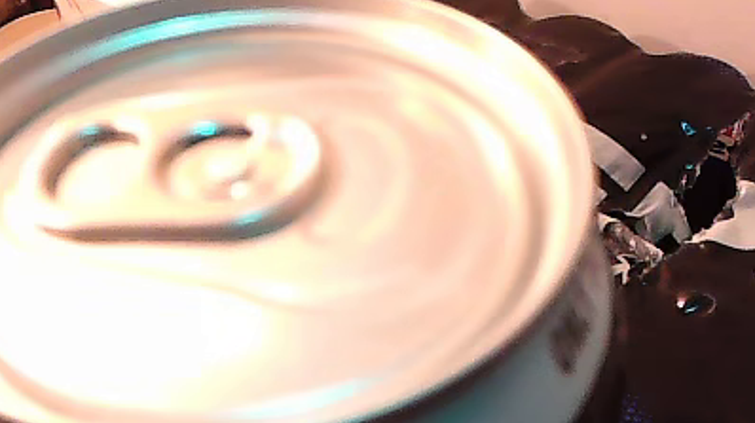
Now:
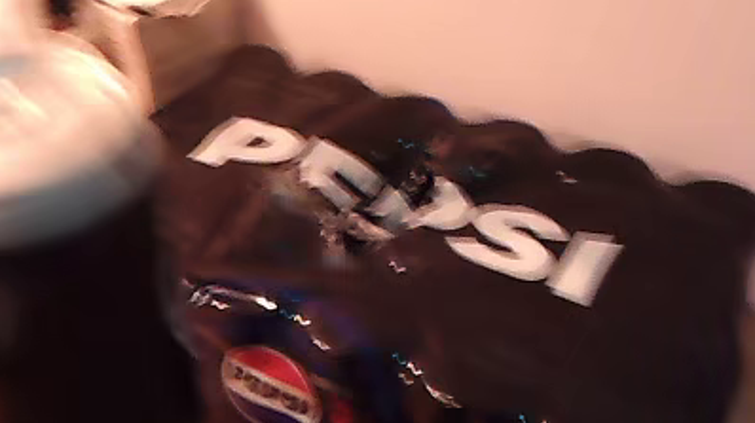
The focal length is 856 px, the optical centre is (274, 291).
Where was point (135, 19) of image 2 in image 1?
out of view
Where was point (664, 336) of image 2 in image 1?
out of view
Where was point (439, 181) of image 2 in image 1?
[731, 178]
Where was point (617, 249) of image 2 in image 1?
out of view
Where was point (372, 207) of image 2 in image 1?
[627, 206]
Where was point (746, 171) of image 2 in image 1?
out of view
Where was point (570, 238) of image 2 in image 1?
out of view
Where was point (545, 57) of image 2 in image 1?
out of view
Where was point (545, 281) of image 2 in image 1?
out of view
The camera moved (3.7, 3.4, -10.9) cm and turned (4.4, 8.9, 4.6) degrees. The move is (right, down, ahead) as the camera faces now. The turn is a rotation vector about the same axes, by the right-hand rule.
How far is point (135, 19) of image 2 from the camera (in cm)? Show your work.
In image 1: out of view, so can't triangulate
Estimated depth ~ 60.9 cm
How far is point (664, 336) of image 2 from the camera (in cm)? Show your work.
In image 1: out of view, so can't triangulate
Estimated depth ~ 42.2 cm
